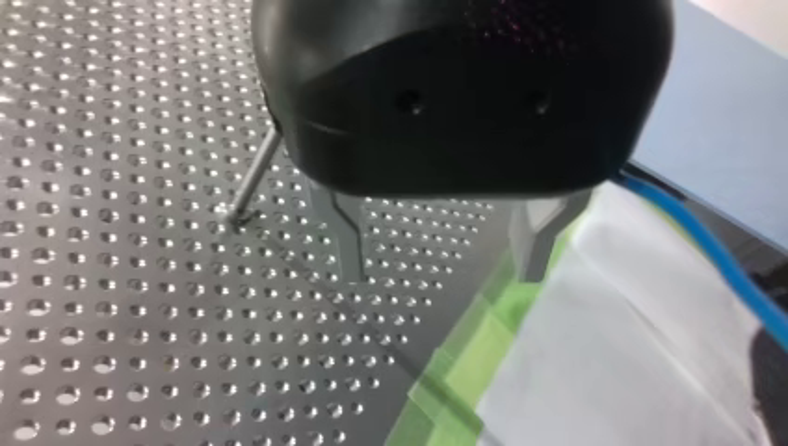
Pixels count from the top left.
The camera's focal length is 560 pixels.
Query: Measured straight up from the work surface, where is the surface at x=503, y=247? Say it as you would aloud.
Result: Zero centimetres.
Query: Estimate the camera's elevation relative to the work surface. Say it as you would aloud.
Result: Twenty-eight centimetres.
